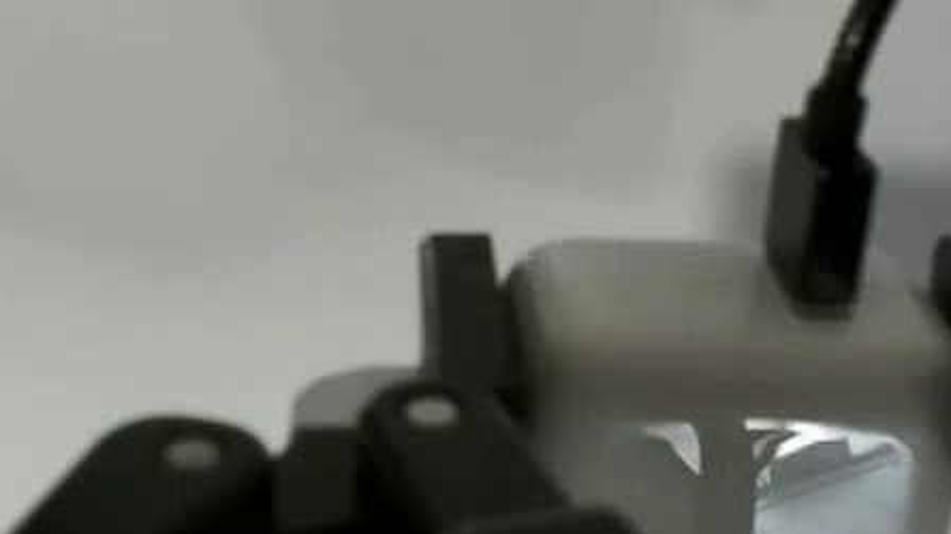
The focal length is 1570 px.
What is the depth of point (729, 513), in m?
0.15
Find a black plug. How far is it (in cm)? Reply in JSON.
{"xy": [828, 178], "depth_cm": 15.3}
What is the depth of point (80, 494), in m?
0.11
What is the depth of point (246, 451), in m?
0.12
